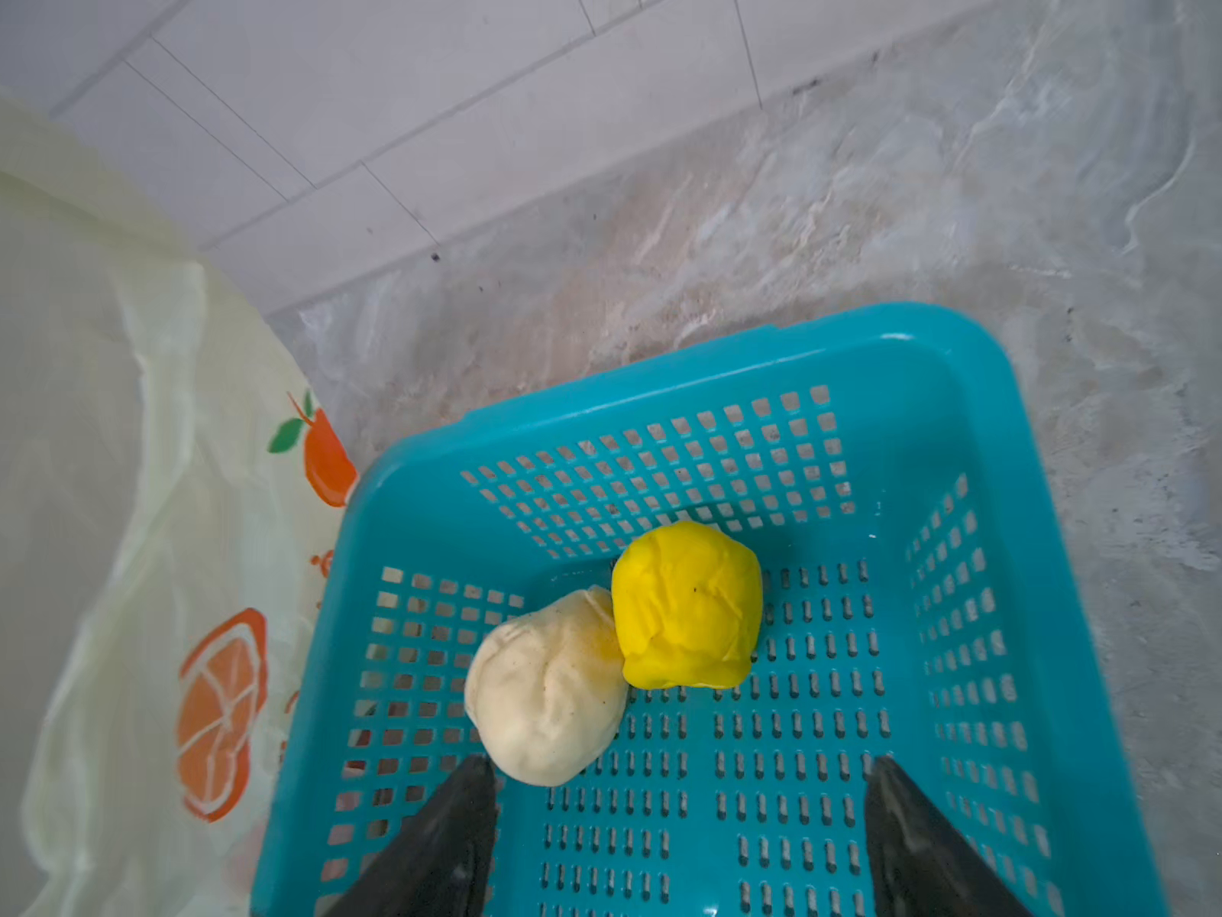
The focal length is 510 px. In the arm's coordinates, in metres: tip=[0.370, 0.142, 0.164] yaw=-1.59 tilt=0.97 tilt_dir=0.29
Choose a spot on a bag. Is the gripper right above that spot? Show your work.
Bag: at (115, 335)
Where the gripper would land: (824, 754)
Offset right in the image ≈ -0.134 m
Offset up in the image ≈ 0.097 m
Image right, in the arm's axes = (cos(yaw), sin(yaw)) = (cos(-1.59), sin(-1.59)) = (-0.019, -1.000)
Image up, in the arm's axes = (-sin(yaw), cos(yaw)) = (1.000, -0.019)
Move = offset right × image right + offset up × image up = -0.134 × (-0.019, -1.000) + 0.097 × (1.000, -0.019) = (0.100, 0.132) m
New position = tip + move = (0.370, 0.142) + (0.100, 0.132) = (0.470, 0.274) m
Distance to move = √(0.100² + 0.132²) = 0.166 m
Lined up (within 0.02 m)? 0.166 ≥ 0.02, so no
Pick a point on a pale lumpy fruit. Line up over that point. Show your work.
Pale lumpy fruit: at (543, 685)
Where the gripper would land: (824, 754)
Offset right in the image ≈ -0.101 m
Offset up in the image ≈ 0.025 m
Image right, in the arm's axes = (cos(yaw), sin(yaw)) = (cos(-1.59), sin(-1.59)) = (-0.019, -1.000)
Image up, in the arm's axes = (-sin(yaw), cos(yaw)) = (1.000, -0.019)
Move = offset right × image right + offset up × image up = -0.101 × (-0.019, -1.000) + 0.025 × (1.000, -0.019) = (0.027, 0.101) m
New position = tip + move = (0.370, 0.142) + (0.027, 0.101) = (0.397, 0.243) m
Distance to move = √(0.027² + 0.101²) = 0.105 m
Lined up to begin with (within 0.02 m)? 0.105 ≥ 0.02, so no
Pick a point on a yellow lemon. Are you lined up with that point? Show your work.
Yellow lemon: at (686, 578)
Where the gripper would land: (824, 754)
Offset right in the image ≈ -0.035 m
Offset up in the image ≈ 0.059 m
Image right, in the arm's axes = (cos(yaw), sin(yaw)) = (cos(-1.59), sin(-1.59)) = (-0.019, -1.000)
Image up, in the arm's axes = (-sin(yaw), cos(yaw)) = (1.000, -0.019)
Move = offset right × image right + offset up × image up = -0.035 × (-0.019, -1.000) + 0.059 × (1.000, -0.019) = (0.060, 0.034) m
New position = tip + move = (0.370, 0.142) + (0.060, 0.034) = (0.430, 0.176) m
Distance to move = √(0.060² + 0.034²) = 0.069 m
Lined up (within 0.02 m)? 0.069 ≥ 0.02, so no
